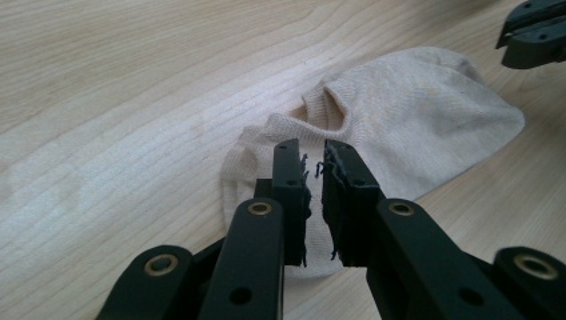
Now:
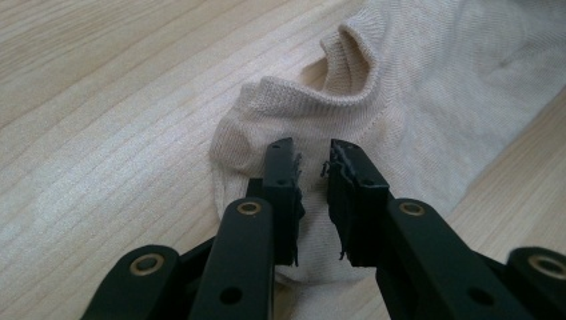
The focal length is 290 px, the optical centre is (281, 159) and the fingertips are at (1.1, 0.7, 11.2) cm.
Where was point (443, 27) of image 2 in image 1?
[403, 95]
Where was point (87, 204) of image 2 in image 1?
[116, 196]
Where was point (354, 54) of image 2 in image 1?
[332, 106]
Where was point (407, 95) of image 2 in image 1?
[371, 140]
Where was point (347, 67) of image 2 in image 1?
[326, 115]
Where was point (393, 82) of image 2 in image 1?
[361, 129]
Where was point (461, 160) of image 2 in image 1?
[398, 191]
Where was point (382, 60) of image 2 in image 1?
[353, 113]
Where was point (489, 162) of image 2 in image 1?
[419, 195]
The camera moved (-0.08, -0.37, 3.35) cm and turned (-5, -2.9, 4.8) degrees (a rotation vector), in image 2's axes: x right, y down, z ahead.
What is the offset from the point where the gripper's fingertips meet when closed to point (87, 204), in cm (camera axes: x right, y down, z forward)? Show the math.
Match in image 1: (116, 196)
Lens distortion: small
Without the rotation = (116, 196) rotated by (5, 2.9, -4.8) degrees = (139, 182)
Disparity in x = 139 - 87 = 52 px
Pixels from centre = 139 - 281 = -142 px
Depth = (focal length × move right - pixels from centre × move ahead) / disparity = (290 × (-0.08) - (-142) × 3.35) / 52 = (-23.2 - (-475.7)) / 52 = 452.5 / 52 = 8.7 cm
Right of the camera = (x - centre x) × depth / focal length = (87 - 281) × 8.7 / 290 = -5.8 cm
Down from the camera = (y - centre y) × depth / focal length = (204 - 159) × 8.7 / 290 = 1.3 cm
From the fingertips = (right, down, depth) - fingertips = (-5.8, 1.3, 8.7) - (1.1, 0.7, 11.2) = (-6.9, 0.6, -2.5) cm
Is that point where the fingertips would close? no
